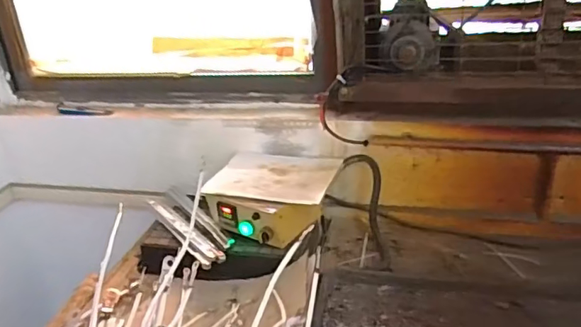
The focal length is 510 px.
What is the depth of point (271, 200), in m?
1.018
